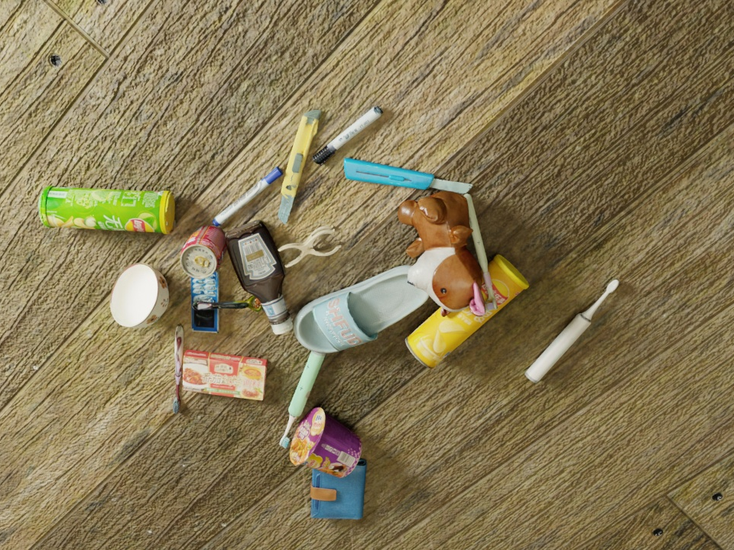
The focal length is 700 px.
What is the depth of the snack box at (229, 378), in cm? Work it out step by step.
Edges: (182, 368), (265, 379)
Physical size parallel to the image plane ≈ 15.4 cm
Size in pixels = √((265 − 182)² + (379 − 368)²) = 84 px
Depth = focal length × physical size / size in pixels = 700 × 15.4 / 84 = 128.3 cm
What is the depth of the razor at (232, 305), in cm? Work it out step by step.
Edges: (194, 303), (262, 305)
Physical size parallel to the image plane ≈ 11.7 cm
Size in pixels = √((262 − 194)² + (305 − 303)²) = 68 px
Depth = focal length × physical size / size in pixels = 700 × 11.7 / 68 = 120.4 cm
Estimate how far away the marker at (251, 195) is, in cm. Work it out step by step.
Edges: (213, 225), (281, 169)
Physical size parallel to the image plane ≈ 14.5 cm
Size in pixels = √((281 − 213)² + (225 − 169)²) = 88 px
Depth = focal length × physical size / size in pixels = 700 × 14.5 / 88 = 115.3 cm
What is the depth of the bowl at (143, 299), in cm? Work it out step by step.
Edges: (139, 263), (139, 328)
Physical size parallel to the image plane ≈ 11.2 cm
Size in pixels = 328 − 263 = 65 px
Depth = focal length × physical size / size in pixels = 700 × 11.2 / 65 = 120.6 cm
